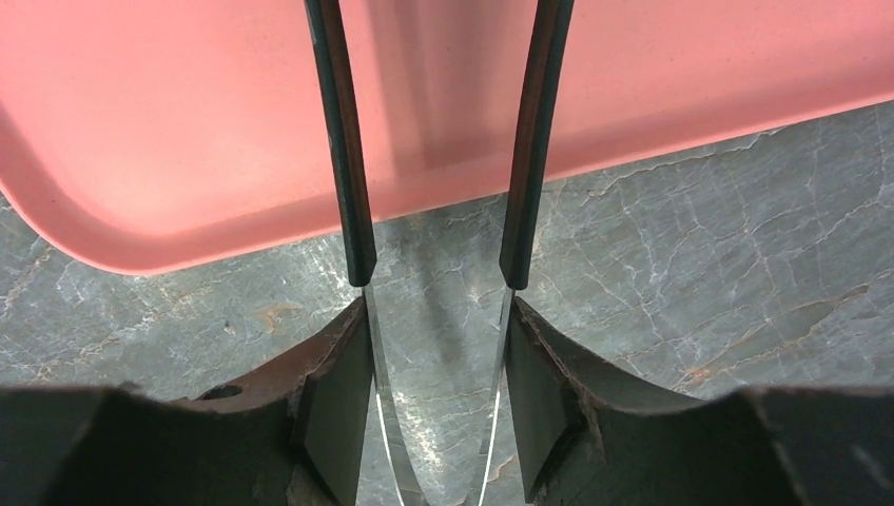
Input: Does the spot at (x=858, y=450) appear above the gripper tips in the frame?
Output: no
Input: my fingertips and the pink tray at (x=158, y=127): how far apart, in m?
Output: roughly 0.107 m
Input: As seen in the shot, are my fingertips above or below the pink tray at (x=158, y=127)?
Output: below
